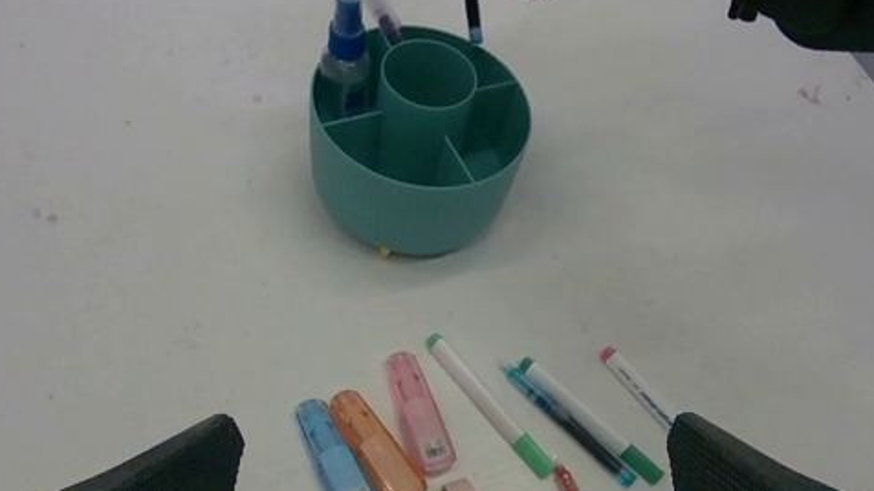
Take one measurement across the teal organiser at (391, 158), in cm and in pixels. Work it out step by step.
Actual size ≈ 14.8 cm
Opposite edges: (312, 141), (526, 141)
Size in pixels = 526 − 312 = 214 px
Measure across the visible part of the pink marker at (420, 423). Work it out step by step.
Actual size ≈ 8.5 cm
Opposite edges: (392, 356), (441, 473)
Size in pixels = √((441 − 392)² + (473 − 356)²) = 127 px
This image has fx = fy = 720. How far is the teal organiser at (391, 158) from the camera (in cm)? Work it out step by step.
Depth = focal length × actual size / size in pixels = 720 × 14.8 / 214 = 49.8 cm
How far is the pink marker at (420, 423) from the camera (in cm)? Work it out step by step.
Depth = focal length × actual size / size in pixels = 720 × 8.5 / 127 = 48.2 cm
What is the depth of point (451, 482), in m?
0.43
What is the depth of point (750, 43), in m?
0.74
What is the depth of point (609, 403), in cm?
50.6
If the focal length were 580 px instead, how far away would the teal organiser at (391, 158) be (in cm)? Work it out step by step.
Depth = focal length × actual size / size in pixels = 580 × 14.8 / 214 = 40.1 cm
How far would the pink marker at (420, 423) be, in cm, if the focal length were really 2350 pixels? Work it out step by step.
Depth = focal length × actual size / size in pixels = 2350 × 8.5 / 127 = 157.3 cm
